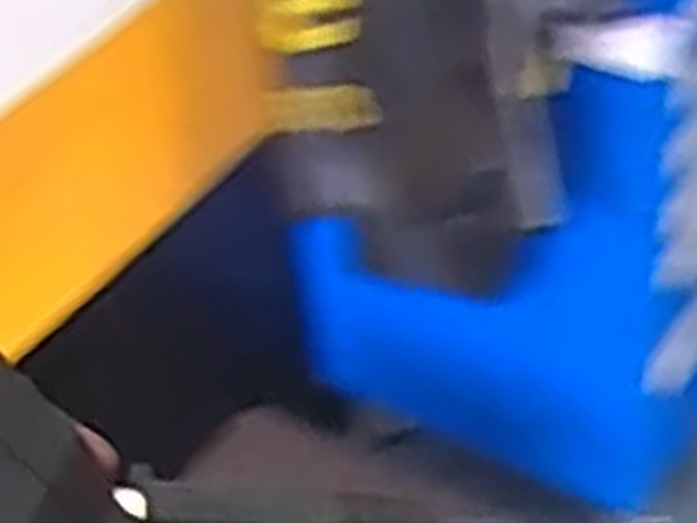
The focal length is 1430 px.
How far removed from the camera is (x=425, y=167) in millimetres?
1364

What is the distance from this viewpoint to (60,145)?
1316 millimetres

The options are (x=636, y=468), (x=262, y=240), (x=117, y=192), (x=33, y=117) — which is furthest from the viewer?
(x=636, y=468)

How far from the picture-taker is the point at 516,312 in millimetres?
1551

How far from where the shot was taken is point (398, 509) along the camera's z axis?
0.983 feet

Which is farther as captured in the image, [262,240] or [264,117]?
[262,240]

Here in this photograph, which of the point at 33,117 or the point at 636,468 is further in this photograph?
the point at 636,468

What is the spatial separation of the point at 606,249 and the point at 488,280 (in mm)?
131

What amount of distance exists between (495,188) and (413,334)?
1.013 feet

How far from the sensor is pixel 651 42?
1.261 metres

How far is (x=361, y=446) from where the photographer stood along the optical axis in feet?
6.057

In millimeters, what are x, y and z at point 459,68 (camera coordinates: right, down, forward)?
(97, -168, 1247)

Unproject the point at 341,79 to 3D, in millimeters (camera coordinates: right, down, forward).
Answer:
(-7, -173, 1360)

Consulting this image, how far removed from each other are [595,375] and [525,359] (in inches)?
3.15

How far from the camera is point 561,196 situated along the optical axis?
1.393 metres

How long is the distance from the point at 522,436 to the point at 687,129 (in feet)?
1.647

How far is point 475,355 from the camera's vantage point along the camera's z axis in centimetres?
164.3

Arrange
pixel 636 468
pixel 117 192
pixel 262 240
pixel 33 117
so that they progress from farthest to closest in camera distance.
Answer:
1. pixel 636 468
2. pixel 262 240
3. pixel 117 192
4. pixel 33 117

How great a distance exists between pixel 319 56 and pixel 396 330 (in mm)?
401

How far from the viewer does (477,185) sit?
54.01 inches

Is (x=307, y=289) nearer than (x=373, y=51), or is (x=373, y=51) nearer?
(x=373, y=51)

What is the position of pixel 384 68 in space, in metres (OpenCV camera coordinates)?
(0.033, -0.179, 1.332)

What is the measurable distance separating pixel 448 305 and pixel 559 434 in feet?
0.869
